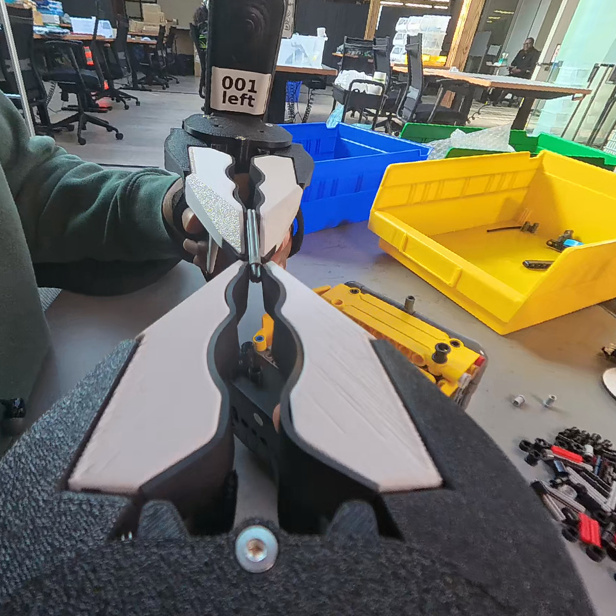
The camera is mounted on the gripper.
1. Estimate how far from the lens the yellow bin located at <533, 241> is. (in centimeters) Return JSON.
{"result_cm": 58}
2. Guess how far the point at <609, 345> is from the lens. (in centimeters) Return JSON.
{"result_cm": 38}
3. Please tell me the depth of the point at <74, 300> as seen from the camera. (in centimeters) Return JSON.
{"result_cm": 34}
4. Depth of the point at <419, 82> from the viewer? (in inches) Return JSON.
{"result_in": 131}
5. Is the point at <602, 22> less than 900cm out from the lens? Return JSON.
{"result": true}
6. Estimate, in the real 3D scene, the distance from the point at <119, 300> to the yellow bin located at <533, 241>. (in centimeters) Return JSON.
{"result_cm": 55}
